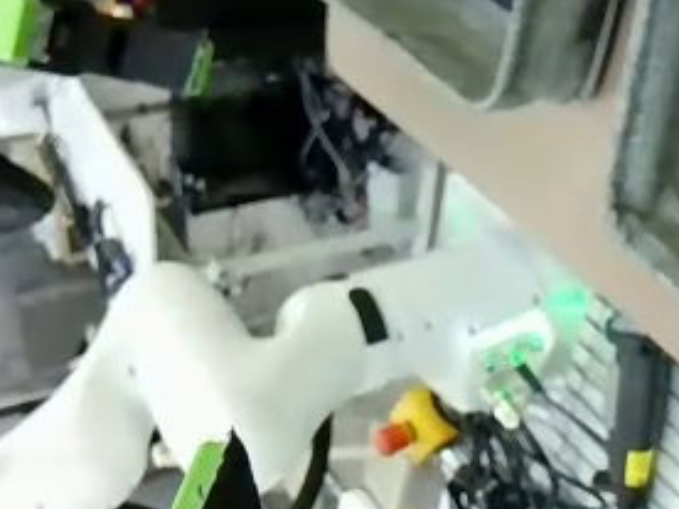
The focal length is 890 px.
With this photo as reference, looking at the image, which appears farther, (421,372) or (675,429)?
(421,372)

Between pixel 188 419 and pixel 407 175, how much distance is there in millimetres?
1842

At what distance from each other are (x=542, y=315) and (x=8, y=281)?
367.6 centimetres

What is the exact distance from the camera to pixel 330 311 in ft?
2.64

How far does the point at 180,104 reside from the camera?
265.9 centimetres

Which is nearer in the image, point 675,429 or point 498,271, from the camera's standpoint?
point 675,429

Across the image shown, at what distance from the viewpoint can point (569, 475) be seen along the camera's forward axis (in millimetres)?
877

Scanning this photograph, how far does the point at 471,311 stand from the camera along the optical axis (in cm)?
84.4

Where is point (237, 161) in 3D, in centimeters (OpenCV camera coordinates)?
(-31.7, -28.6, 278.1)

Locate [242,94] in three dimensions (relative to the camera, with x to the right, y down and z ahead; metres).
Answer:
(-0.299, -0.482, 2.719)

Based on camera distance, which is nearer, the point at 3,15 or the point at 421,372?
the point at 3,15

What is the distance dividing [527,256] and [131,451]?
41.8 cm

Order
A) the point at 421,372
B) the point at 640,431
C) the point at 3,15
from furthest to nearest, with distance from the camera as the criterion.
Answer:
the point at 421,372
the point at 640,431
the point at 3,15

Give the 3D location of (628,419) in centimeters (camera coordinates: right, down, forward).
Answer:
(25.2, 14.7, 76.2)

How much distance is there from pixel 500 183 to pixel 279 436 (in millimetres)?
272

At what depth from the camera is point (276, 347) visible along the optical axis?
30.50 inches

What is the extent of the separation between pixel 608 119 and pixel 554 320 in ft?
1.11

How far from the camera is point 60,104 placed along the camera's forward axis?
2593 millimetres

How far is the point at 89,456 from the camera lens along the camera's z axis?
2.446ft

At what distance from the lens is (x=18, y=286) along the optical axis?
406.4 centimetres

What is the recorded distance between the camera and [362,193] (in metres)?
2.75

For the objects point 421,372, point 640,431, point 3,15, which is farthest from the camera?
point 421,372

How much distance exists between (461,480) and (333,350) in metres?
0.38
